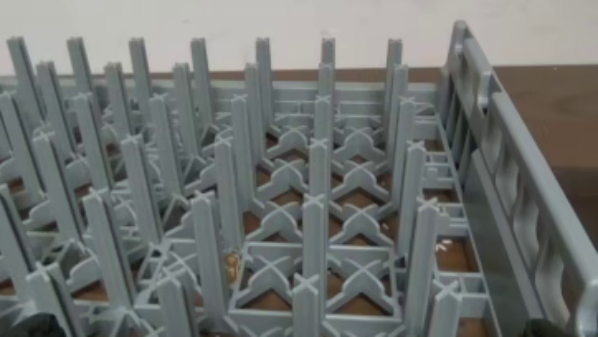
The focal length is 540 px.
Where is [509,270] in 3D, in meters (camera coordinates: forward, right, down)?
(0.279, 0.108, 0.052)

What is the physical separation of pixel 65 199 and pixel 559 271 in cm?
28.2

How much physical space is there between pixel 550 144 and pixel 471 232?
0.564ft

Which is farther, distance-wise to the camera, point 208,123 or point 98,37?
point 98,37

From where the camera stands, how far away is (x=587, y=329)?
0.206 meters

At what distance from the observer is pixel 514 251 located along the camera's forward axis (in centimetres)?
27.7

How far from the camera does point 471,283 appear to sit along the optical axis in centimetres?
32.2

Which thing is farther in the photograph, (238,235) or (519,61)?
(519,61)

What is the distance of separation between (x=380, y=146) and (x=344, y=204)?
0.308ft

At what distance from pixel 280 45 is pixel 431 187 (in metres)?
0.274

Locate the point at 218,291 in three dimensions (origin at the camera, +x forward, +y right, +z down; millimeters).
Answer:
(292, -44, 67)

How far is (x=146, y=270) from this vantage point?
13.15 inches

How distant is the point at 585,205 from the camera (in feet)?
1.289

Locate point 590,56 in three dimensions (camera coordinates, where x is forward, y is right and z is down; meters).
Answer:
(0.612, 0.333, -0.128)

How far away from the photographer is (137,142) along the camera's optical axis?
12.35 inches

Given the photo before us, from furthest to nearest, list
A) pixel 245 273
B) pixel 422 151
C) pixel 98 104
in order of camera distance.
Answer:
pixel 98 104 → pixel 245 273 → pixel 422 151

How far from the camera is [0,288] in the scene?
331 millimetres

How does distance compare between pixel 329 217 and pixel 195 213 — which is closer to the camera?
pixel 195 213

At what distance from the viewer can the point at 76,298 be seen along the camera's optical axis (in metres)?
0.324

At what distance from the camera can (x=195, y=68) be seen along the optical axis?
48.4 centimetres

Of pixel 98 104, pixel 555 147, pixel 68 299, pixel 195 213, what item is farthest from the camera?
pixel 98 104

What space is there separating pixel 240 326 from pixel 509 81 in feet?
1.414

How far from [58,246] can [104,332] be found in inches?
3.27
